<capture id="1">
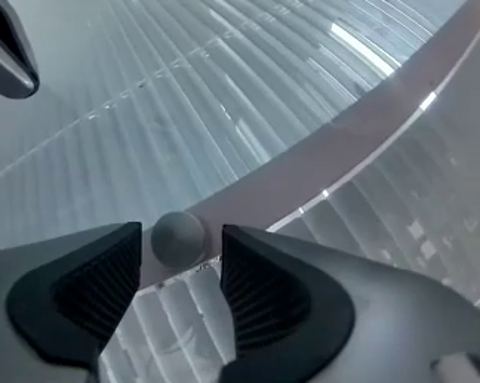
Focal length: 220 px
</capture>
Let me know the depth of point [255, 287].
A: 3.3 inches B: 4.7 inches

A

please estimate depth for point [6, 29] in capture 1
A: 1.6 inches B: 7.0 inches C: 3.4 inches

C

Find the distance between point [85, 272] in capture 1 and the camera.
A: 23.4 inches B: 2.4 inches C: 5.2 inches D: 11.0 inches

B

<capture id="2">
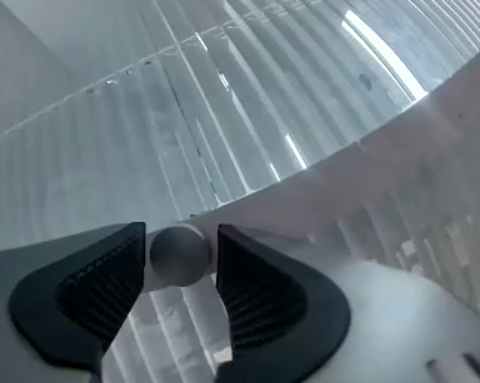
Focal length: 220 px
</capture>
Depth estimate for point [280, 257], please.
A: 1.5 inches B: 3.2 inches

B

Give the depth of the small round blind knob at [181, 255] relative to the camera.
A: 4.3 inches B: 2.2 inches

A

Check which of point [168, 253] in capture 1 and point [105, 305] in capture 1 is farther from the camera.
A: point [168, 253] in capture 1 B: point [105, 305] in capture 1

A

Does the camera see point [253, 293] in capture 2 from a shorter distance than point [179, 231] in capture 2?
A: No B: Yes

B

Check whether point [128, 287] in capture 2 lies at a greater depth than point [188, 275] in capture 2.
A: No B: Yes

A

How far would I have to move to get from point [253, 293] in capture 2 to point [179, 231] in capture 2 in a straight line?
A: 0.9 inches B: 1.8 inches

B

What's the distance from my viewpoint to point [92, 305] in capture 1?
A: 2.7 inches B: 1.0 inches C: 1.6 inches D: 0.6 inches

A

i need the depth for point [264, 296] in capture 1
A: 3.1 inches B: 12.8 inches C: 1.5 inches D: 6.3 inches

A

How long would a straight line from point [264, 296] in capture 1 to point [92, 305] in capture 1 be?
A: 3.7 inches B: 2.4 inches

B

